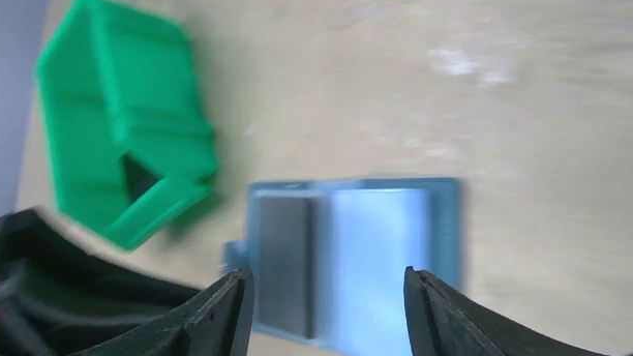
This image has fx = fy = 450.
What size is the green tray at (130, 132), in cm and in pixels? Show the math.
Real span ≈ 18.3 cm
Opposite edges: (109, 1), (145, 239)
Apparent span = √((145 - 109)² + (239 - 1)²) = 241 px
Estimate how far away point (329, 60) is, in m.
0.285
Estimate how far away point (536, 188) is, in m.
0.204
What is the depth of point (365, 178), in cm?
26.4
